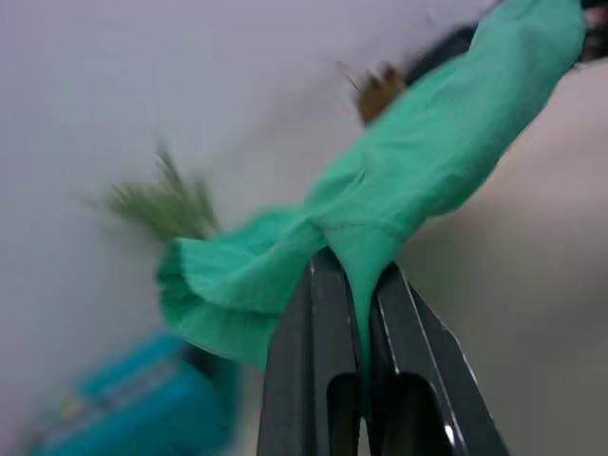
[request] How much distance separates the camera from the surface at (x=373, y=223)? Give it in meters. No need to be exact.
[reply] Around 0.08 m.
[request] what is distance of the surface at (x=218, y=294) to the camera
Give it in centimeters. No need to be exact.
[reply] Roughly 12 cm from the viewpoint.
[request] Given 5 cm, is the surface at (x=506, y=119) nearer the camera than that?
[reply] Nope
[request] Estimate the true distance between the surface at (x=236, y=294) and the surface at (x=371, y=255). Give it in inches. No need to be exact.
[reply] Somewhere around 2 in.
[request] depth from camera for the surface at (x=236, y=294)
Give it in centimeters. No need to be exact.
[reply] 12 cm from the camera.
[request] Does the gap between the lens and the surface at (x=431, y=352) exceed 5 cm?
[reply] Yep
